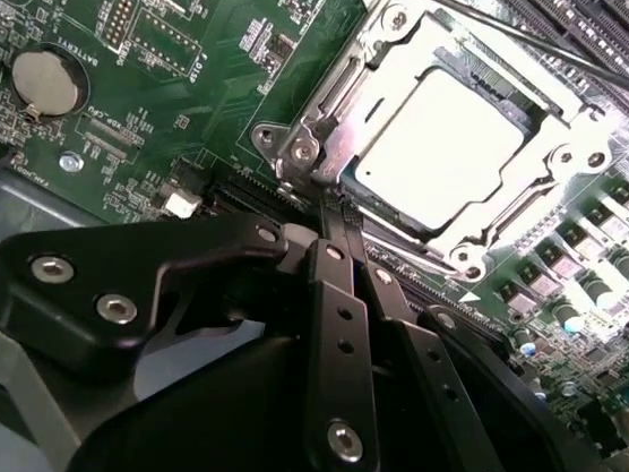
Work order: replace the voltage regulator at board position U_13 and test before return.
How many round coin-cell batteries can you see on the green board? One
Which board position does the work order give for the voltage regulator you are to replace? The work order gives board position U_13.
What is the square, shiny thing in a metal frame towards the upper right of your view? It looks like a computer processor sitting in its socket.
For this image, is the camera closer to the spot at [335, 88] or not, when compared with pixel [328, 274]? No
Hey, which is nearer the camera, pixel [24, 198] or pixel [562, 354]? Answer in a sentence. Pixel [24, 198] and pixel [562, 354] differ in depth, and the closer of them is pixel [24, 198].
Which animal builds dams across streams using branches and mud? Beavers build dams across streams using branches and mud.
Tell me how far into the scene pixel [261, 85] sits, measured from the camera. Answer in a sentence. From where the picture was taken, pixel [261, 85] is about 14.1 centimetres away.
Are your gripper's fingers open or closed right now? Closed, or nearly so
